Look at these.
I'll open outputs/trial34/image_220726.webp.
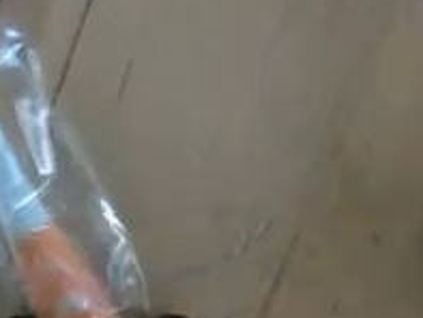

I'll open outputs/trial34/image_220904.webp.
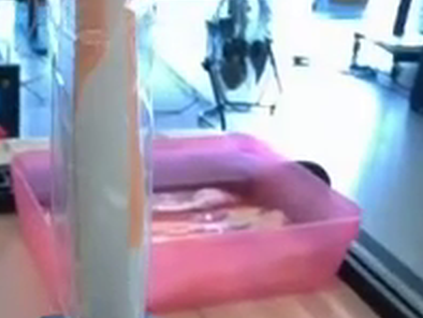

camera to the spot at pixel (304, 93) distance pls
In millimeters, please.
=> 3921 millimetres
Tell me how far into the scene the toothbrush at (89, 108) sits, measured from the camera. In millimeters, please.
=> 82 millimetres
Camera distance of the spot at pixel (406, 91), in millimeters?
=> 4092 millimetres
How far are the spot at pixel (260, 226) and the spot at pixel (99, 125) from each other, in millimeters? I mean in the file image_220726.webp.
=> 23 millimetres
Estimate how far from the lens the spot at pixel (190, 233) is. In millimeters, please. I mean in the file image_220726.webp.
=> 86 millimetres
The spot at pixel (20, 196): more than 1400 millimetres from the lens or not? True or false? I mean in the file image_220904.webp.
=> False
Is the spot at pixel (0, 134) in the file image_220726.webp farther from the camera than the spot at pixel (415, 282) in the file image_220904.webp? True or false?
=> False
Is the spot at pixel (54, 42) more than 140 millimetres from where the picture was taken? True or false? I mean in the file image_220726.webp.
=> False
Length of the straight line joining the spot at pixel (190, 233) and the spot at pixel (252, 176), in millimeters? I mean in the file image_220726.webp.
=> 10 millimetres
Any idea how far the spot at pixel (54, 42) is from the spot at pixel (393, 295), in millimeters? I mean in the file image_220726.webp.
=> 51 millimetres
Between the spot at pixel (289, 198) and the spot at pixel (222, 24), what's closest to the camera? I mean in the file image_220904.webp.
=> The spot at pixel (289, 198)
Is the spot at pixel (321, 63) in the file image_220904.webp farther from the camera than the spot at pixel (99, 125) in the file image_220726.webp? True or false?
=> True
